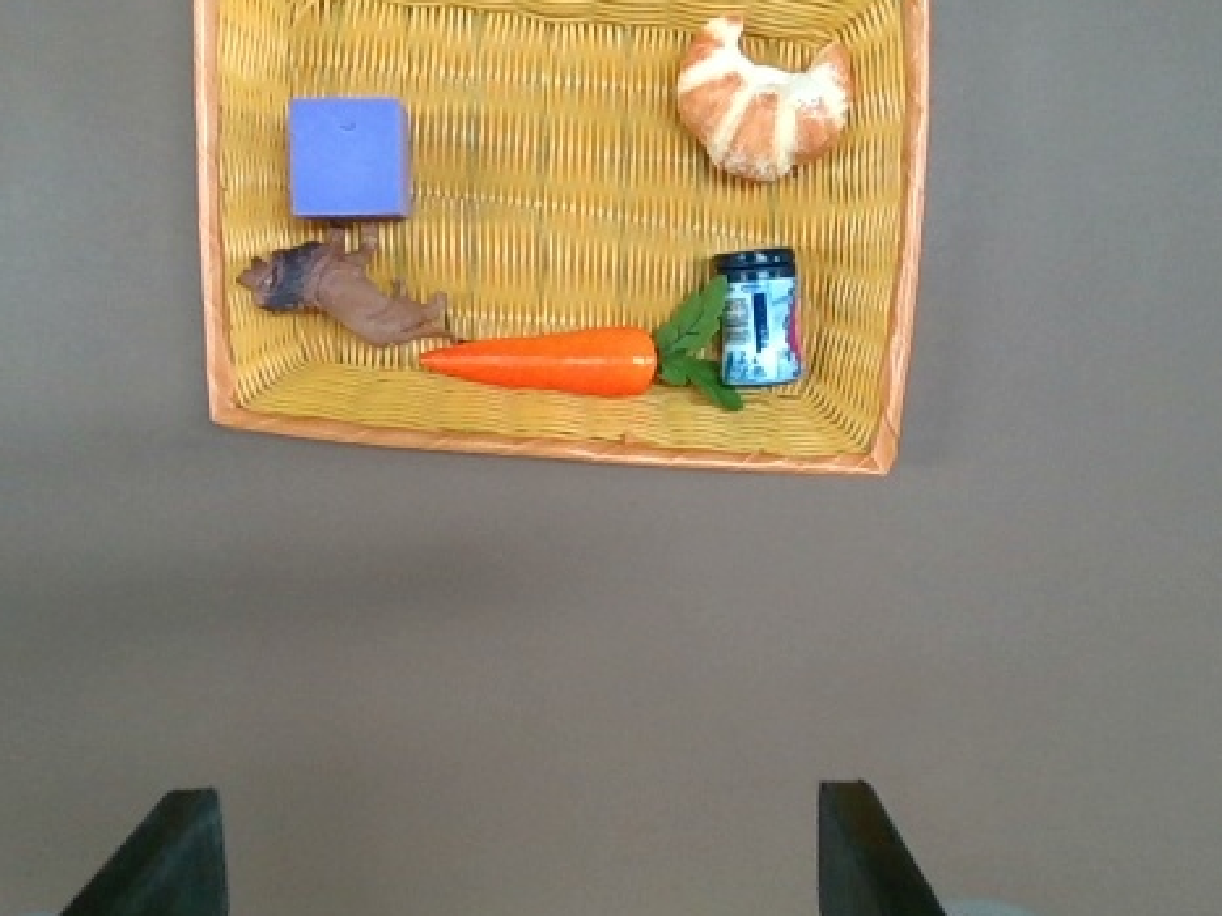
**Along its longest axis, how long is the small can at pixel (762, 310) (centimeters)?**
Approx. 7.8 cm

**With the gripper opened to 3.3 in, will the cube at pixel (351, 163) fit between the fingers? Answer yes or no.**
Yes

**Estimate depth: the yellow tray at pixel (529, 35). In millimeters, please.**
Approx. 600 mm

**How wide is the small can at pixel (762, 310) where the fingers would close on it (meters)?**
Approx. 0.042 m

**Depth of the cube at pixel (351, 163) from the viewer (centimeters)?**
Approx. 55.0 cm

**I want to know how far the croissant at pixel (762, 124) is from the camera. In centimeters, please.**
Approx. 56.2 cm

